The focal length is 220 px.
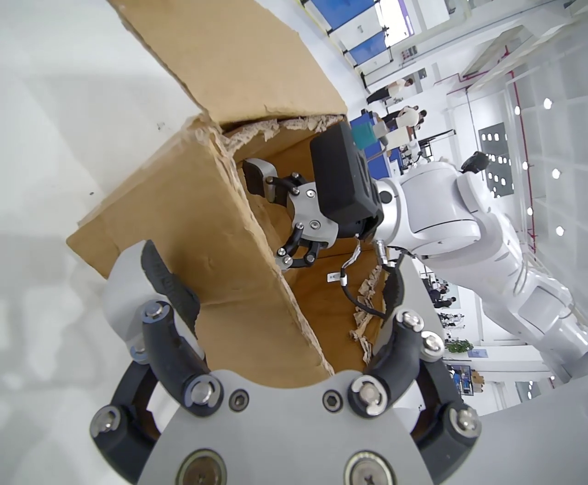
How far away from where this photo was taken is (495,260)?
0.784 ft

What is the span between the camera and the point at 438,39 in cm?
471.8

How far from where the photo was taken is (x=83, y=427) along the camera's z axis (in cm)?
14.0

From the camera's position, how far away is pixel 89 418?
0.475ft

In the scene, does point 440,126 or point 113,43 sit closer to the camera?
point 113,43

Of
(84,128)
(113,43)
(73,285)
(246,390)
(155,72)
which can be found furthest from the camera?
(155,72)

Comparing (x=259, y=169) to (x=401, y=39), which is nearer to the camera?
(x=259, y=169)

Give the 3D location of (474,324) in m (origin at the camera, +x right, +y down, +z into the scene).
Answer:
(5.480, 2.218, 6.108)

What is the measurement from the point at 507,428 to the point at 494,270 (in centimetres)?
34.6

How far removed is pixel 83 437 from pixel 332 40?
6.104 meters

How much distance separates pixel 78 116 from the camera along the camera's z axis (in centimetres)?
17.5

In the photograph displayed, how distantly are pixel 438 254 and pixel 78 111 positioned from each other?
0.408 metres

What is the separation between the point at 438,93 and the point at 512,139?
2318 mm

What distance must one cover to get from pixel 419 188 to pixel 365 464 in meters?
0.264

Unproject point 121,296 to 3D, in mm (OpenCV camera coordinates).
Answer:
(-59, 17, 77)

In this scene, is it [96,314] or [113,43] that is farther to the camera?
[113,43]

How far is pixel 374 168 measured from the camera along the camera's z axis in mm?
1047

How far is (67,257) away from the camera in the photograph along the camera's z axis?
155 millimetres

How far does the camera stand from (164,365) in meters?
0.063

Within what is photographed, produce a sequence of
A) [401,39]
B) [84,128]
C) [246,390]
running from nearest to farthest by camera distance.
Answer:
[246,390] < [84,128] < [401,39]

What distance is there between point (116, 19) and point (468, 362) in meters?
8.643

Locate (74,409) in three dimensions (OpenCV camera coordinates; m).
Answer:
(-0.149, 0.113, 0.139)

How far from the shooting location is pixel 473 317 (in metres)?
6.104
